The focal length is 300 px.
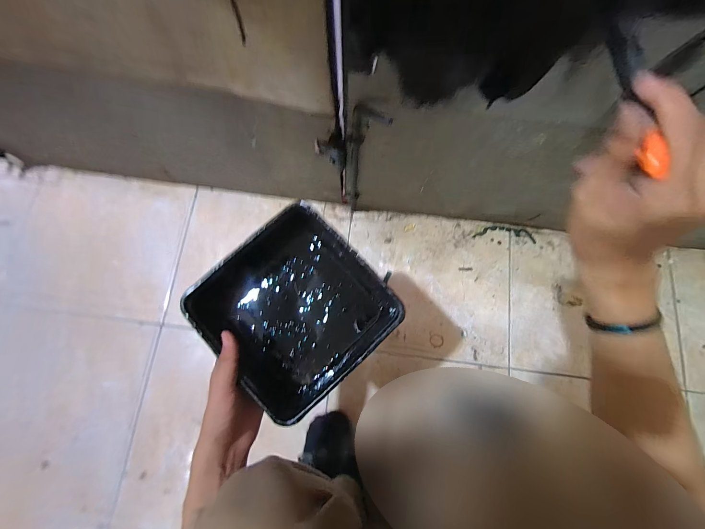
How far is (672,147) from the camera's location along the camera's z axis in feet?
0.622

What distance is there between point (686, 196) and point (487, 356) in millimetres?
568

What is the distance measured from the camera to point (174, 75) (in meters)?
0.411

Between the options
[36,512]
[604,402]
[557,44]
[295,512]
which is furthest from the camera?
[36,512]

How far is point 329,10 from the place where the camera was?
0.969ft

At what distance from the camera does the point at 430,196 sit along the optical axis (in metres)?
0.675

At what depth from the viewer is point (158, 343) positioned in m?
0.695

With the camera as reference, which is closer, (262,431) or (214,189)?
(262,431)

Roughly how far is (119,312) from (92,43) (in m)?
0.565

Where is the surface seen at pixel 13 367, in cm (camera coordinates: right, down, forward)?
(-77.4, 23.5, 68.4)

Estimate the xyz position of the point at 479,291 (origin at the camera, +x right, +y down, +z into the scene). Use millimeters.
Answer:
(307, 64, 725)

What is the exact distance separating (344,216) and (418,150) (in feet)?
0.984

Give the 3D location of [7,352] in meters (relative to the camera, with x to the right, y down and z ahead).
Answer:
(-0.788, 0.201, 0.684)

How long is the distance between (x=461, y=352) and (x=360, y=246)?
13.47 inches

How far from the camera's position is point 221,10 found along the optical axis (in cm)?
30.0

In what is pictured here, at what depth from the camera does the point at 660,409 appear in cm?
26.0

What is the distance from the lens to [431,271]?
732mm

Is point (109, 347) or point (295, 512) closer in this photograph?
point (295, 512)

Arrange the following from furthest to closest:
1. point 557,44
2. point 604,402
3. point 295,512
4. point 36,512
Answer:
1. point 36,512
2. point 557,44
3. point 604,402
4. point 295,512

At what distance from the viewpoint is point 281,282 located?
16.80 inches

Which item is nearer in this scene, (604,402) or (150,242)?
(604,402)

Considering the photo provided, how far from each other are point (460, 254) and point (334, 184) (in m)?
0.350

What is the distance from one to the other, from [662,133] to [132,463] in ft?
3.099
